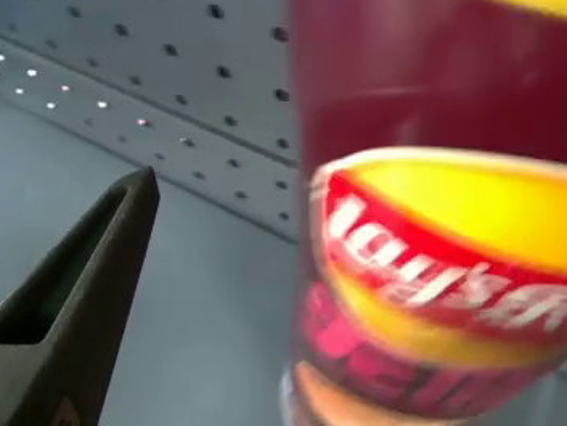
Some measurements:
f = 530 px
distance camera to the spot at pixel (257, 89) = 20.4 centimeters
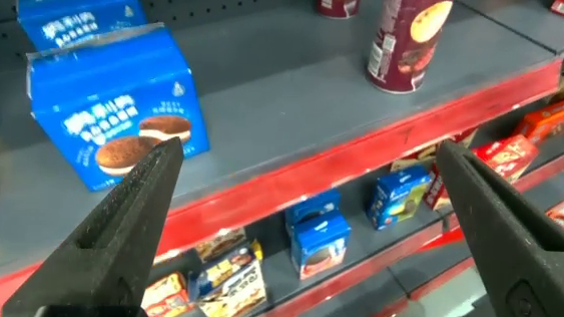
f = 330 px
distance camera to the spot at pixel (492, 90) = 38.9 centimeters
